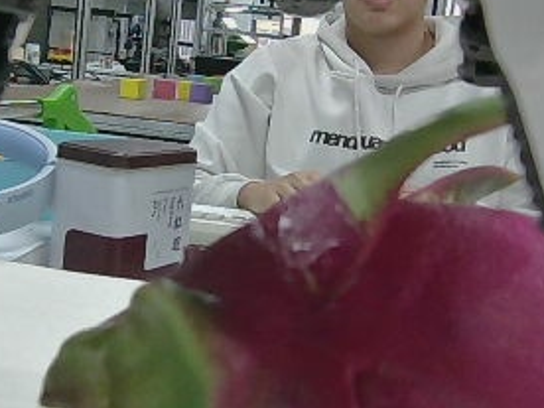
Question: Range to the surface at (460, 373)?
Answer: approx. 13.6 cm

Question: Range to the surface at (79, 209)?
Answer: approx. 57.3 cm

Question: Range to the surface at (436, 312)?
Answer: approx. 13.8 cm

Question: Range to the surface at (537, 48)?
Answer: approx. 7.7 cm

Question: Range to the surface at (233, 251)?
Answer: approx. 14.6 cm

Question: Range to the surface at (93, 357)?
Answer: approx. 14.4 cm

